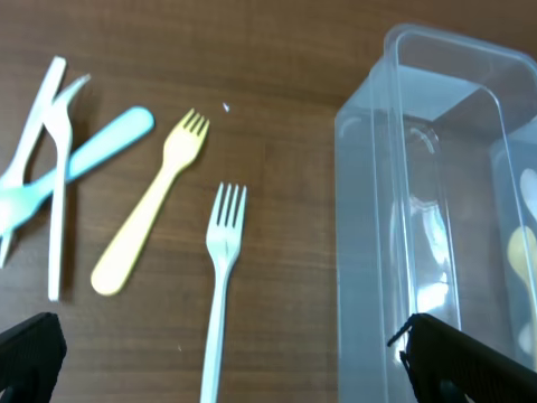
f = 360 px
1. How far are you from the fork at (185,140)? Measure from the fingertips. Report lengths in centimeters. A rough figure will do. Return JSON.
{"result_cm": 22}
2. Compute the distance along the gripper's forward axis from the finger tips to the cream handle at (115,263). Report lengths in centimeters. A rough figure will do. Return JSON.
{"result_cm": 14}
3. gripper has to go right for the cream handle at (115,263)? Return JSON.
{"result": false}
